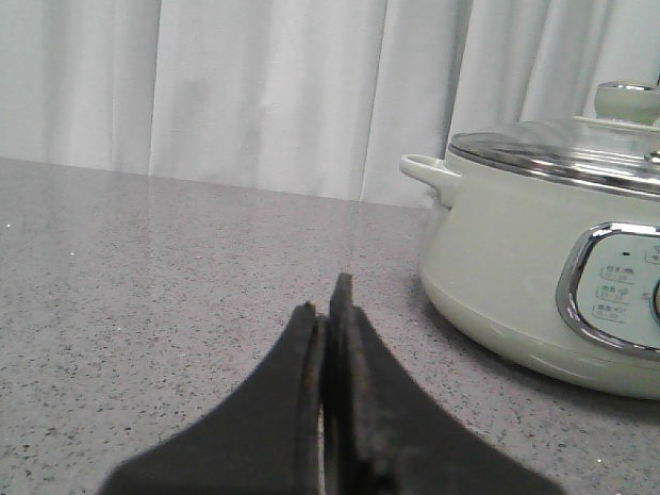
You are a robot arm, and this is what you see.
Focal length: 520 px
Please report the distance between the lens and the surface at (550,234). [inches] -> 12.0
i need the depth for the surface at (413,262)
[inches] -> 21.5
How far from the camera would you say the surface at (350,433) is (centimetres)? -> 8.0
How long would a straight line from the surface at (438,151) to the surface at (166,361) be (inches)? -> 22.2
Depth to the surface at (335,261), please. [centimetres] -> 52.0
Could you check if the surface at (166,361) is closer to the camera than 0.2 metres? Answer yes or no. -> No
